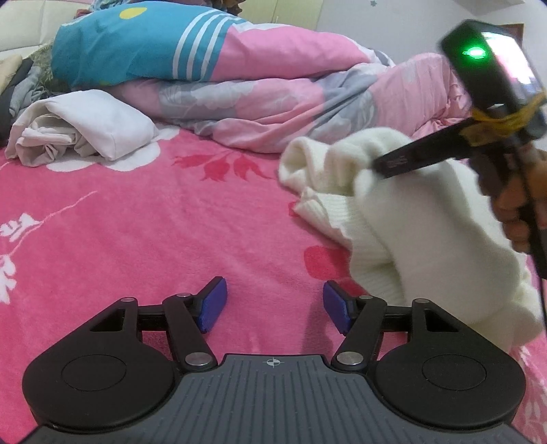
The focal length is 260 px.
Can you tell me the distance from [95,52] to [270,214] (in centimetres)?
47.2

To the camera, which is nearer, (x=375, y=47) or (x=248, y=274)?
(x=248, y=274)

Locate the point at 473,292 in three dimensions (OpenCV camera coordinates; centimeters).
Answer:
(13.4, 4.6, 12.8)

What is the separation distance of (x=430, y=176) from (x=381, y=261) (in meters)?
0.080

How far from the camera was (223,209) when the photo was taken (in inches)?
9.54

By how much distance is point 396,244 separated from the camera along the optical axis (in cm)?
18.6

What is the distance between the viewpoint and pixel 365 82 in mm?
385

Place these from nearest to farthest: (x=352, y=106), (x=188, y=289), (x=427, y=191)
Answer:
(x=188, y=289), (x=427, y=191), (x=352, y=106)

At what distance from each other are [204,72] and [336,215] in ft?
1.095

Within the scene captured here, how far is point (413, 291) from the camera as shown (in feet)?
0.530

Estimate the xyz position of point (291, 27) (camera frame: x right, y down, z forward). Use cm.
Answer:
(3.7, -41.2, 41.9)

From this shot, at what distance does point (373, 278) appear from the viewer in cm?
18.9

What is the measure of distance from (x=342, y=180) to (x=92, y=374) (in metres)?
0.245

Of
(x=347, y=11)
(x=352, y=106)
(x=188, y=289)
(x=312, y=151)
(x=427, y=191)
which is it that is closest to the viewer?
(x=188, y=289)

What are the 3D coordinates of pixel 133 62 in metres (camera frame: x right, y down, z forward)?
(-0.247, -0.284, 0.332)

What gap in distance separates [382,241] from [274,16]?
2.048 meters

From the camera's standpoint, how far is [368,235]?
0.667ft

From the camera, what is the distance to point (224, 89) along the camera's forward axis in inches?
14.97

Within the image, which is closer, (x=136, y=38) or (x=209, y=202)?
(x=209, y=202)

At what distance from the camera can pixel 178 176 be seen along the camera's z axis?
283mm

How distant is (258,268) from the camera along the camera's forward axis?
7.18 inches

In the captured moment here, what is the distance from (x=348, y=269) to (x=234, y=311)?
10.5cm
